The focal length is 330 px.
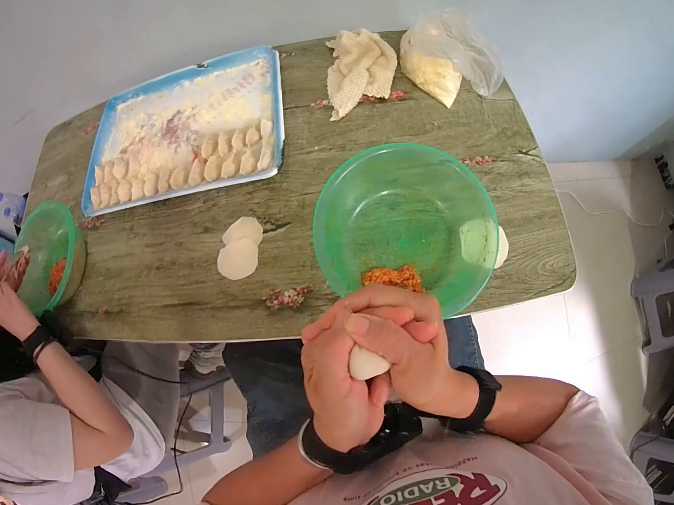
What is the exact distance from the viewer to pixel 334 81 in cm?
53.9

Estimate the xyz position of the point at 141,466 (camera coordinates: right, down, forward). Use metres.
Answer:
(-0.396, 0.465, 0.480)

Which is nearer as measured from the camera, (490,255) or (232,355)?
(490,255)

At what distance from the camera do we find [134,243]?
489 millimetres

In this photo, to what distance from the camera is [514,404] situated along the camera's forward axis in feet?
0.796

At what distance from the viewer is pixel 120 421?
0.366m

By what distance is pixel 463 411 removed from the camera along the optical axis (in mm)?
229

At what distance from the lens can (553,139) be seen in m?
1.106

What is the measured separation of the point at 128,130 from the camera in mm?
556

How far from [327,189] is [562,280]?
0.400m

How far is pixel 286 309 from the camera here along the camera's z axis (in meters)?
0.450

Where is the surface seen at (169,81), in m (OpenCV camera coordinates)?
(-0.365, -0.381, 0.576)

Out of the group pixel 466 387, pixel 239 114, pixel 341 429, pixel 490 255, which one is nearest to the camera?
pixel 341 429

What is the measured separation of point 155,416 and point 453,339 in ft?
2.030

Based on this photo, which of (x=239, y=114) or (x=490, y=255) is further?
(x=239, y=114)

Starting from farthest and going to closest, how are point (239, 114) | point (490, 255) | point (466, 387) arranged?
1. point (239, 114)
2. point (490, 255)
3. point (466, 387)

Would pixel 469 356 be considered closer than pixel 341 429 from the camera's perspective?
No

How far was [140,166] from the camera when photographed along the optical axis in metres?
0.526

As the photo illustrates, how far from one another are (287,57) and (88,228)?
0.547 m

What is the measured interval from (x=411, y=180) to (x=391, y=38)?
0.361 meters

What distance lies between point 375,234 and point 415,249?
6.1 centimetres

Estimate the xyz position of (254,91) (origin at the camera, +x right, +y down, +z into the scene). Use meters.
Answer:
(-0.154, -0.312, 0.556)

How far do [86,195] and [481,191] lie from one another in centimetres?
70.1
